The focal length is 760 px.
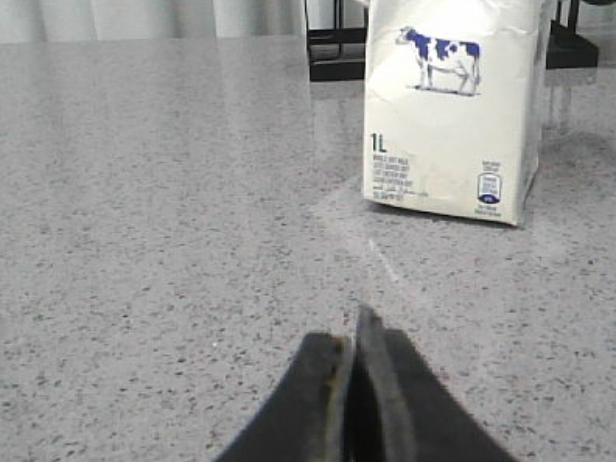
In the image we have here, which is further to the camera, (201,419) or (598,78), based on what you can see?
(598,78)

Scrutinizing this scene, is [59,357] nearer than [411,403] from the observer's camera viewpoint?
No

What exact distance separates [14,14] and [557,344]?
662mm

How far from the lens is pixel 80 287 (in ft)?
1.04

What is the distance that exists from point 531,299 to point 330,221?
10.7 cm

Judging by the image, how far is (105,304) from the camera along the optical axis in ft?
1.00

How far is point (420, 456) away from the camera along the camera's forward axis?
79 millimetres

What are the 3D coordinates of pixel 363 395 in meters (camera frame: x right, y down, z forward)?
(0.008, 0.023, 0.108)

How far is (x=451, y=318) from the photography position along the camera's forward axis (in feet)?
0.91

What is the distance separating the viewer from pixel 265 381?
9.95 inches

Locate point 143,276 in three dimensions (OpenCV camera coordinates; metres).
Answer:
(-0.068, 0.019, 0.322)

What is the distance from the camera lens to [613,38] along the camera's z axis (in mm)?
670

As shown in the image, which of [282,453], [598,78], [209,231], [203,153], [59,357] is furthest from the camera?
[598,78]

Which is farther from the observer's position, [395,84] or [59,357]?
[395,84]

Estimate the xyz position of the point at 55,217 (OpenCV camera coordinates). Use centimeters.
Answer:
(-12.4, -0.7, 38.3)

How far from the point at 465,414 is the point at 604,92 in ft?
1.59

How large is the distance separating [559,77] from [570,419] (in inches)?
15.50

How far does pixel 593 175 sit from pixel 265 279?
189 millimetres

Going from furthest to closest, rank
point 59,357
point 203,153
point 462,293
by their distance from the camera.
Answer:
point 203,153, point 462,293, point 59,357

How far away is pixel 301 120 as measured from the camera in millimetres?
499

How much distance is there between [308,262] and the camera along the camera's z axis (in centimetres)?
32.4

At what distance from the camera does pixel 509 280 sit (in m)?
0.30

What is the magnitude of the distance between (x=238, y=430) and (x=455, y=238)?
145mm
